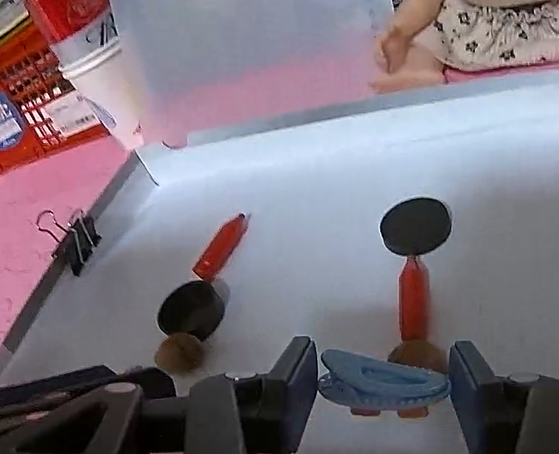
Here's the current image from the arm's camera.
Prompt: Seen from the camera, which is farther off, the point at (x=55, y=357) or the point at (x=227, y=441)?
A. the point at (x=55, y=357)
B. the point at (x=227, y=441)
Response: A

Prompt: Seen from the camera, which is farther off, the point at (x=397, y=234) or the point at (x=197, y=167)?
A. the point at (x=197, y=167)
B. the point at (x=397, y=234)
Response: A

Prompt: Seen from the camera, which is farther off, the point at (x=557, y=305) or the point at (x=527, y=451)?
A. the point at (x=557, y=305)
B. the point at (x=527, y=451)
Response: A

